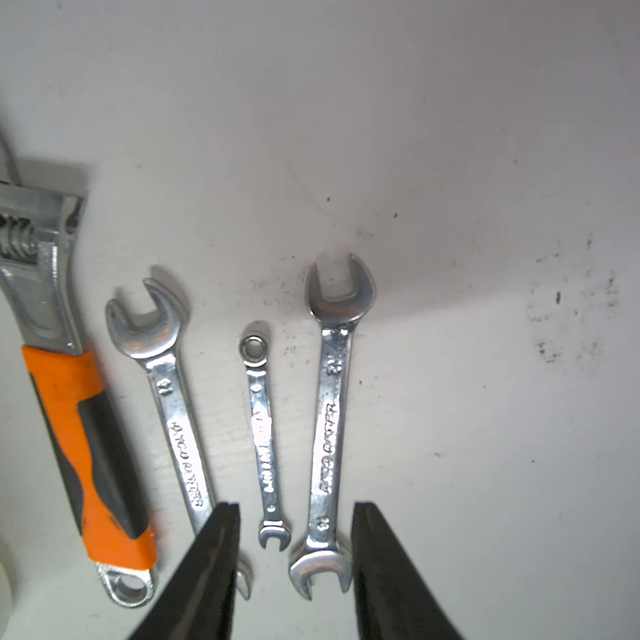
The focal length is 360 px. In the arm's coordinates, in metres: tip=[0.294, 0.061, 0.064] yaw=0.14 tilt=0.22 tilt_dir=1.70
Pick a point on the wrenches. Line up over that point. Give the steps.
Wrenches: pixel (330, 409)
Where the gripper would land: (288, 412)
Error right in the image ≈ 0.017 m
Error up in the image ≈ 0.002 m
Image right, in the arm's axes = (cos(yaw), sin(yaw)) = (cos(0.14), sin(0.14)) = (0.990, 0.140)
Image up, in the arm's axes = (-sin(yaw), cos(yaw)) = (-0.140, 0.990)
Move = error right × image right + error up × image up = 0.017 × (0.990, 0.140) + 0.002 × (-0.140, 0.990) = (0.017, 0.004) m
Goal = tip + move = (0.294, 0.061) + (0.017, 0.004) = (0.311, 0.065) m
Distance to move = √(0.017² + 0.004²) = 0.017 m
Already lined up (within 0.02 m)? 0.017 < 0.02, so yes
